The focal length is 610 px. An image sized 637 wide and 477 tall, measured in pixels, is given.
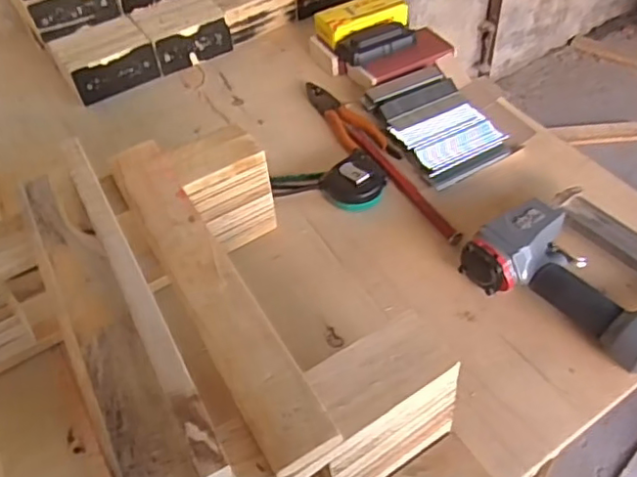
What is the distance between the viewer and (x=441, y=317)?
0.611 meters

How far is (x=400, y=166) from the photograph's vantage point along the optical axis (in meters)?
0.742

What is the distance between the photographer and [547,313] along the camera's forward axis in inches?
23.91

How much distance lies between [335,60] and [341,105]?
0.294ft

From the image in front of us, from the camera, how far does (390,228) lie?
0.685m

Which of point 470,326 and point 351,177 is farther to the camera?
point 351,177

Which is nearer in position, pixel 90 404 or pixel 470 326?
pixel 90 404

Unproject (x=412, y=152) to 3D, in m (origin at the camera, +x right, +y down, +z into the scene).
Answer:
(0.115, -0.105, 0.745)

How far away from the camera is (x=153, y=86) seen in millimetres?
899

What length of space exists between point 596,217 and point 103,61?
0.659 meters

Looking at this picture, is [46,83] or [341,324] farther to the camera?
[46,83]

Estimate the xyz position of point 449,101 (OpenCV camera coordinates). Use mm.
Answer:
(173, -182, 803)

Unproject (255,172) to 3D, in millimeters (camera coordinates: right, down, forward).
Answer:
(-63, -67, 628)

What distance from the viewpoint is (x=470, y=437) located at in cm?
53.1

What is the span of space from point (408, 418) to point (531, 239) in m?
0.245

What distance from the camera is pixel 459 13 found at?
60.34 inches

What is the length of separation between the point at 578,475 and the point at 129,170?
946mm

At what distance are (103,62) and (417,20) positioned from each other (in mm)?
885

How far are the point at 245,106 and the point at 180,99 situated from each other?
0.095m

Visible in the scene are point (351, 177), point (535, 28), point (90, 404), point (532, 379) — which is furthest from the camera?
point (535, 28)

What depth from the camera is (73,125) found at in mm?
855

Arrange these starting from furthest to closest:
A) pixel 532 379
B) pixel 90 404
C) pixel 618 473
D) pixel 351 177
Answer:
pixel 618 473
pixel 351 177
pixel 532 379
pixel 90 404

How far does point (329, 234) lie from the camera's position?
2.261 ft
